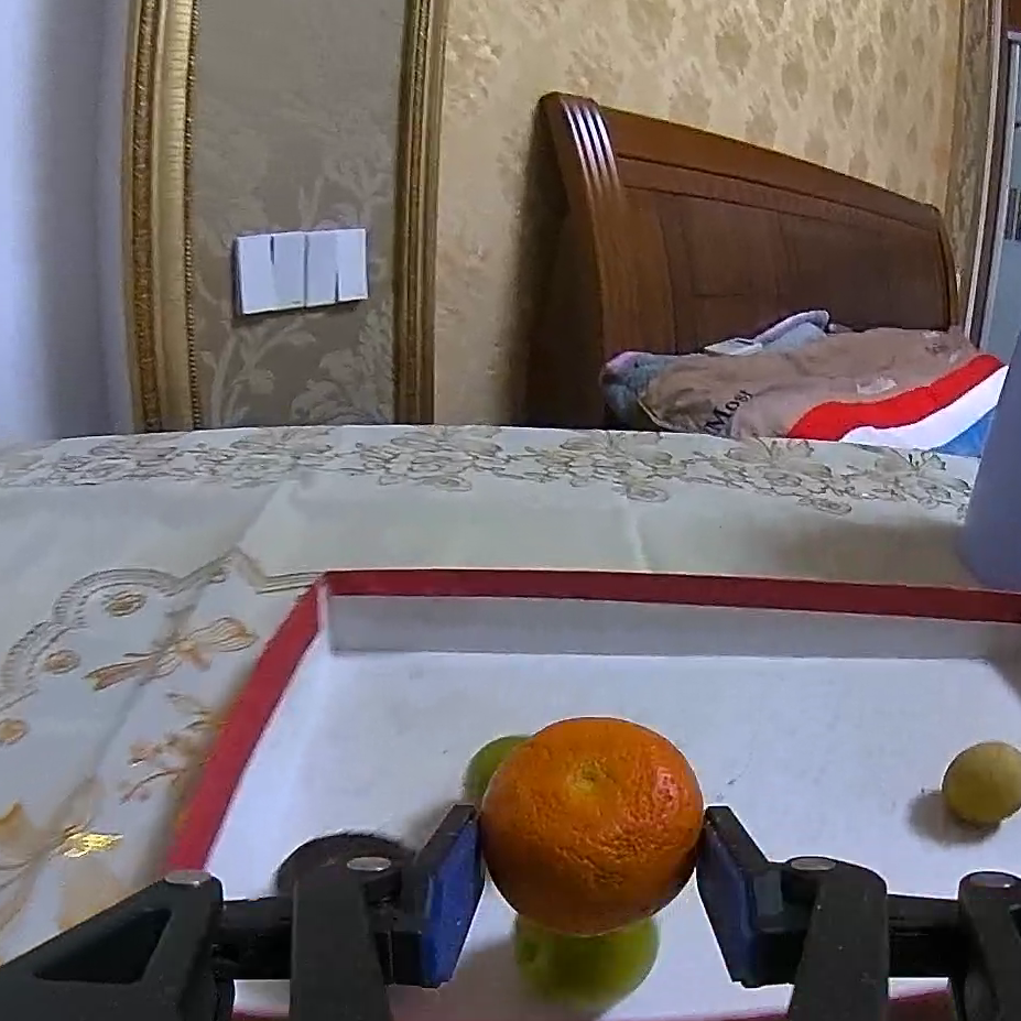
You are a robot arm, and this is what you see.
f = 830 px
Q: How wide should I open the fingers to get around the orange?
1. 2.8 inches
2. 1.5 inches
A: 2
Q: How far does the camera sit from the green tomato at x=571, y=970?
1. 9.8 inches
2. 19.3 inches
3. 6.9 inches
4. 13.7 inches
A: 3
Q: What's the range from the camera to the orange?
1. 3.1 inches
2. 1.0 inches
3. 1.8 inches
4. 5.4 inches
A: 4
